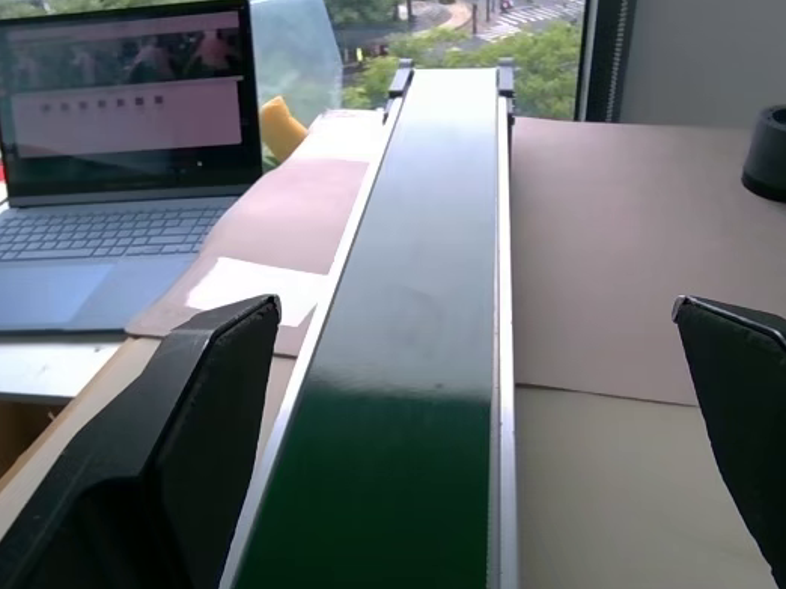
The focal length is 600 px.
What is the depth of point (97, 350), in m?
0.48
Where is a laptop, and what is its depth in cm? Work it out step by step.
Location: (127, 106)
Endpoints: (4, 170), (260, 162)
Size in the image = sqrt((260 - 4)**2 + (170 - 162)**2) = 256 px
True size ~ 30.3 cm
Depth = focal length * true size / size in the image = 600 * 30.3 / 256 = 71.0 cm
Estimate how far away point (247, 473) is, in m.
0.09
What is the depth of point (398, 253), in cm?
29.4
